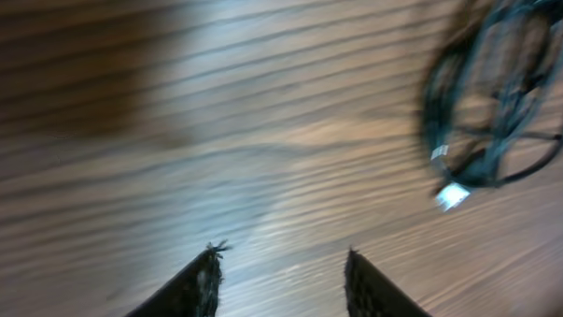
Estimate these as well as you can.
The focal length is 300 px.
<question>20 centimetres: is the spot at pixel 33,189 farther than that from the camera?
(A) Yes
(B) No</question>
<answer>B</answer>
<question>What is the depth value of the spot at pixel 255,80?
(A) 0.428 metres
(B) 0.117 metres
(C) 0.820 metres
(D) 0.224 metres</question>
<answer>B</answer>
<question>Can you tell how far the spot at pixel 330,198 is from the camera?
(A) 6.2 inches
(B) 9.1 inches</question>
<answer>A</answer>
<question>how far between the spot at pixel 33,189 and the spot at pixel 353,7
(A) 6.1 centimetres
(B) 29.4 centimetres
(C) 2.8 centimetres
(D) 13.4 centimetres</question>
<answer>D</answer>
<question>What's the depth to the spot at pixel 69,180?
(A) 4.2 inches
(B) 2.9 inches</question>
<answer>A</answer>
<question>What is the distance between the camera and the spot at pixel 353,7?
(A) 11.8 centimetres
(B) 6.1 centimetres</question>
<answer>A</answer>
